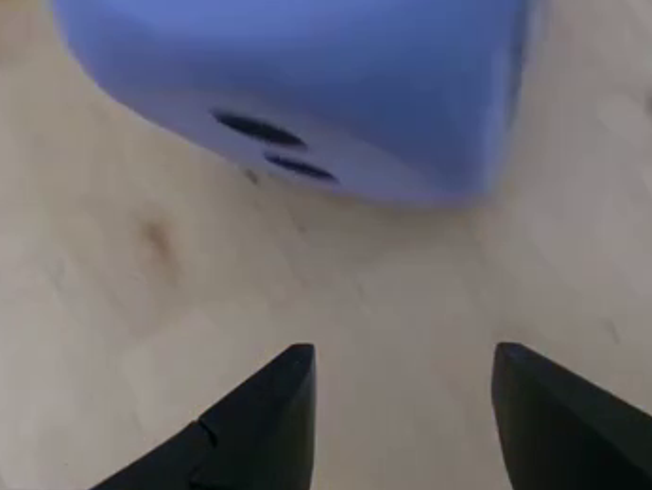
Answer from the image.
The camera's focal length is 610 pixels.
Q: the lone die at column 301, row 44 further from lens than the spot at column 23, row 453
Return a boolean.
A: false
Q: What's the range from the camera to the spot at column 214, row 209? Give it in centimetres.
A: 17.1 centimetres
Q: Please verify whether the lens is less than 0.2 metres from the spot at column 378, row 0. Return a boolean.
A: true
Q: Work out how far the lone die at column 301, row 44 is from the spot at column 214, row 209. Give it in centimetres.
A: 9.1 centimetres
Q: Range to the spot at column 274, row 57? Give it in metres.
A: 0.087 metres
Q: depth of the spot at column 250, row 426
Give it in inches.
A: 2.9 inches
